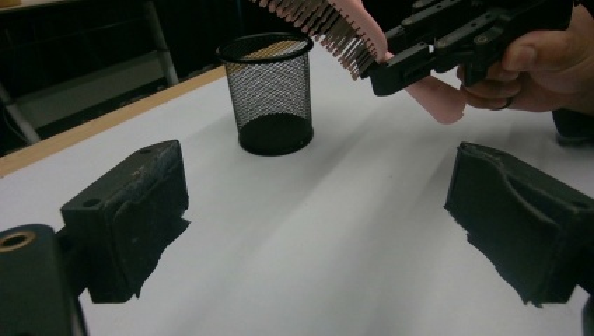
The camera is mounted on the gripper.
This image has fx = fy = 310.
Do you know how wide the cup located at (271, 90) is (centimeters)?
About 7.7 centimeters across.
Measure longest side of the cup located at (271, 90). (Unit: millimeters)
Estimated 125 millimeters.
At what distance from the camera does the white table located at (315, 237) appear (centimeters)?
It's about 22.3 centimeters away.
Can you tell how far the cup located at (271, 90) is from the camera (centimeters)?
Close to 27.2 centimeters.
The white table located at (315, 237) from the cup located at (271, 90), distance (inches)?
5.3 inches or so.
